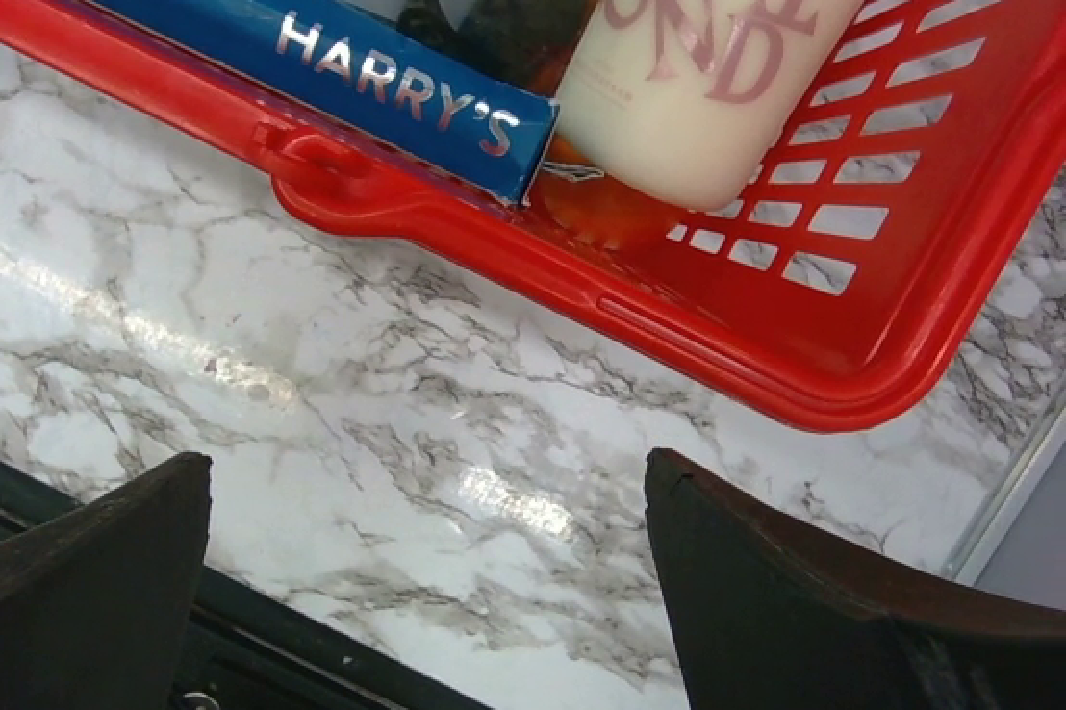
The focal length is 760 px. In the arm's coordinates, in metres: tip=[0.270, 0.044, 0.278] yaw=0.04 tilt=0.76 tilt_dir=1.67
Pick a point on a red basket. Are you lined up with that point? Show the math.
Red basket: at (820, 301)
Going straight down, the gripper lands at: (471, 344)
Gap right in the image: about 0.102 m
Gap up in the image: about 0.028 m
Image right, in the arm's axes = (cos(yaw), sin(yaw)) = (cos(0.04), sin(0.04)) = (0.999, 0.040)
Image up, in the arm's axes = (-sin(yaw), cos(yaw)) = (-0.040, 0.999)
Move = gap right * image right + gap up * image up = 0.102 * (0.999, 0.040) + 0.028 * (-0.040, 0.999) = (0.101, 0.032) m
Goal = tip + move = (0.270, 0.044) + (0.101, 0.032) = (0.371, 0.076) m
Length of the move = sqrt(0.101^2 + 0.032^2) = 0.106 m
Lined up (within 0.02 m)? 0.106 >= 0.02, so no
